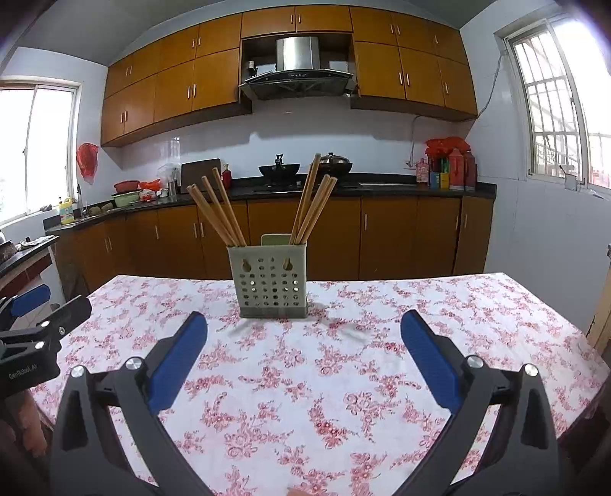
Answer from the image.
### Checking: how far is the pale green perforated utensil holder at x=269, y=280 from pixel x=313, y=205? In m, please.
They're about 0.151 m apart.

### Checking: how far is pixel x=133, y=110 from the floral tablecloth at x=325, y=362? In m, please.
They're about 2.467 m apart.

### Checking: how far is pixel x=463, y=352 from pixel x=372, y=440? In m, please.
They're about 0.211 m apart.

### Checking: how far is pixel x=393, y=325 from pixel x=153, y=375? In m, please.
They're about 0.396 m apart.

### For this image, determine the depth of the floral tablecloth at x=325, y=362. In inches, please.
Depth: 12.2 in.

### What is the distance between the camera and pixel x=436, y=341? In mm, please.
Depth: 81 mm.

